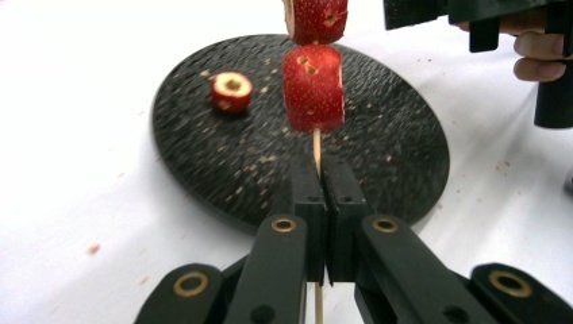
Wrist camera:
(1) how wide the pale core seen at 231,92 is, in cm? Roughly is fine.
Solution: 3 centimetres
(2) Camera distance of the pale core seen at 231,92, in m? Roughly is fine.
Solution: 0.20 metres
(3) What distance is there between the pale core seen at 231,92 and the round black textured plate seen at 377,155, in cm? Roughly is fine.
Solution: 11 centimetres
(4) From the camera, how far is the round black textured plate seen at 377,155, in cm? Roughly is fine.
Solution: 21 centimetres
